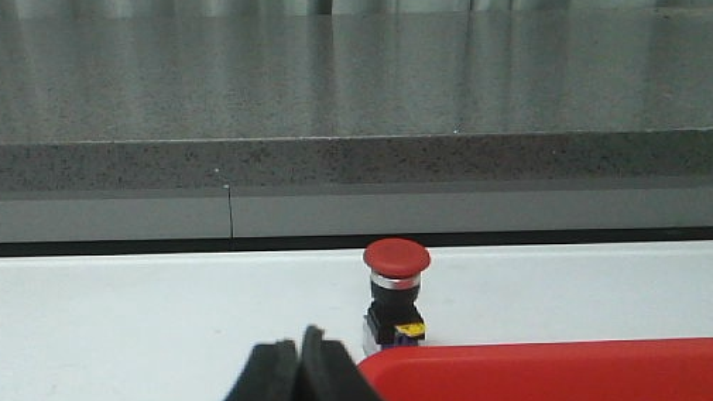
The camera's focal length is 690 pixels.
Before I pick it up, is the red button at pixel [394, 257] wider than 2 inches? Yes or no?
No.
